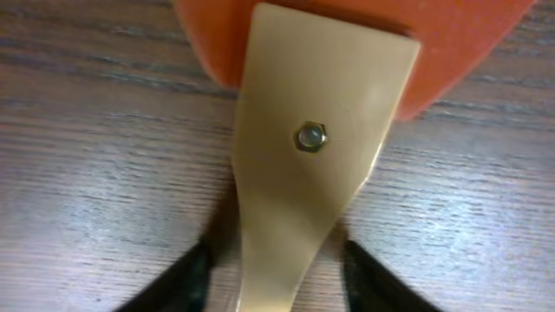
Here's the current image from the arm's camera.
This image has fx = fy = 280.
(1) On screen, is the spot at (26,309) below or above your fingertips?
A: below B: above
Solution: A
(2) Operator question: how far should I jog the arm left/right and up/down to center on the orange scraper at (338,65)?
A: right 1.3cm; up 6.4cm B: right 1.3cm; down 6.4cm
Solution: A
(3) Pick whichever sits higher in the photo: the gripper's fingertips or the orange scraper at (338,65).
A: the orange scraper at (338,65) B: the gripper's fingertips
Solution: A
